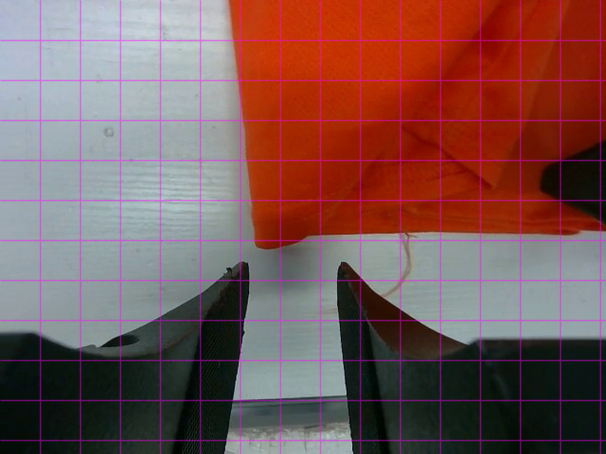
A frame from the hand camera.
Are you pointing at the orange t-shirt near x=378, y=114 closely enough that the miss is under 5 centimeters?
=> Nope.
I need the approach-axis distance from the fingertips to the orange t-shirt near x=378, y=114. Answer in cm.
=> The orange t-shirt near x=378, y=114: 3.3 centimeters.
